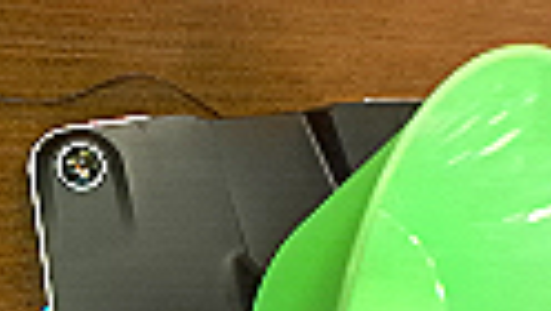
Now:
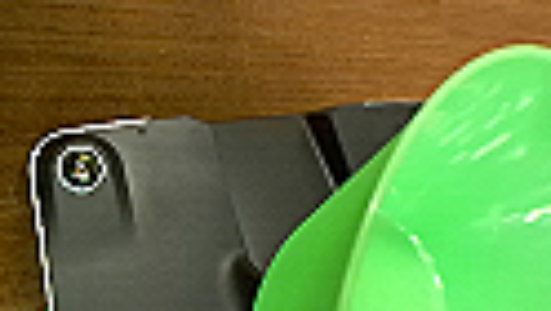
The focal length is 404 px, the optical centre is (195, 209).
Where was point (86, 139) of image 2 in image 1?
[86, 136]
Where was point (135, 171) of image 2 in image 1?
[135, 168]
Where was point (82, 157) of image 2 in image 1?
[81, 154]
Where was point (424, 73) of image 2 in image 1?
[424, 69]
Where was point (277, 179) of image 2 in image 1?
[277, 176]
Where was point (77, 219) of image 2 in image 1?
[77, 217]
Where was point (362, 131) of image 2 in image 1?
[362, 128]
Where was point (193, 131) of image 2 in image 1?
[192, 128]
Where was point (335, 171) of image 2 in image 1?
[335, 169]
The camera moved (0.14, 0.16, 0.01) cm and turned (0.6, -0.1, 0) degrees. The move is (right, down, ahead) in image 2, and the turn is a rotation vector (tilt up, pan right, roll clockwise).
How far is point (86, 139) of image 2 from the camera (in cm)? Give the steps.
Same point in image 1: (86, 136)
Lens distortion: small
Without the rotation = (86, 136) rotated by (-0.6, 0.1, 0) degrees = (87, 140)
Disparity in x = 87 − 86 = 1 px, too small to triangulate
Estimated depth ≈ 47.7 cm
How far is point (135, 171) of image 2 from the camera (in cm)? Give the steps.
Same point in image 1: (135, 168)
Lens distortion: small
Without the rotation = (135, 168) rotated by (-0.6, 0.1, 0) degrees = (136, 172)
Disparity in x = 136 − 135 = 1 px, too small to triangulate
Estimated depth ≈ 48.6 cm
